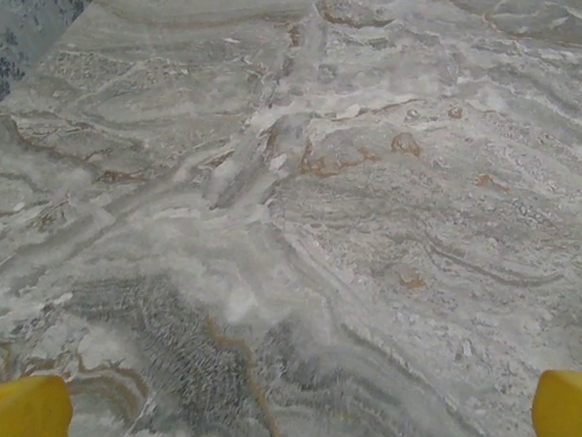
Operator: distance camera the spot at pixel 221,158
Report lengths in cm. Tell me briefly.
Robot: Estimated at 23 centimeters.
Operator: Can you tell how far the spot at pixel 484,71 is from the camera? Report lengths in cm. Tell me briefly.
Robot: Roughly 25 centimeters from the viewpoint.
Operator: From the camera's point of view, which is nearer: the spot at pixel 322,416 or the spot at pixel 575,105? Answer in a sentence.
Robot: The spot at pixel 322,416 is the nearer one.
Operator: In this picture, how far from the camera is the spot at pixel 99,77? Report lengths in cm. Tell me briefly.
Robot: 28 centimeters or so.
